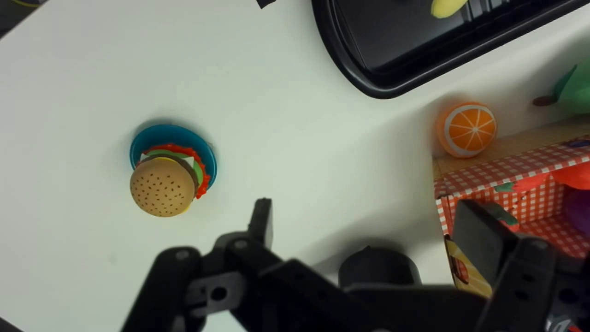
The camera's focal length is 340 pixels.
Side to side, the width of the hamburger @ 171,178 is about 8 cm.
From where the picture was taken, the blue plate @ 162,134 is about 37 cm away.
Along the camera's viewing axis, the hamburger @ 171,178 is 34 cm out.
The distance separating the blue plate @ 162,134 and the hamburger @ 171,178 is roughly 6 cm.
